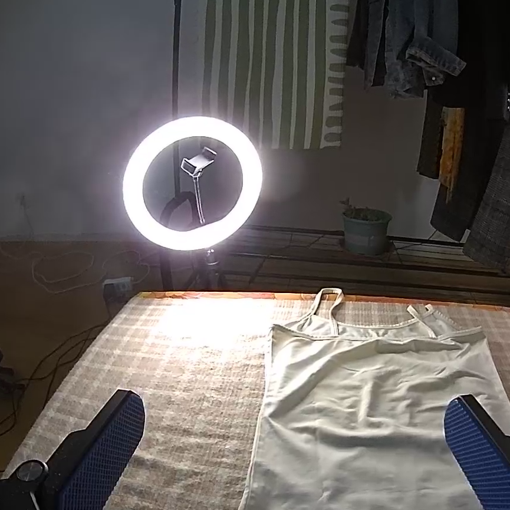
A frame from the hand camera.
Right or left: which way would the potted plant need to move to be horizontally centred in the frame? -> left
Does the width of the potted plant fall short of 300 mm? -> yes
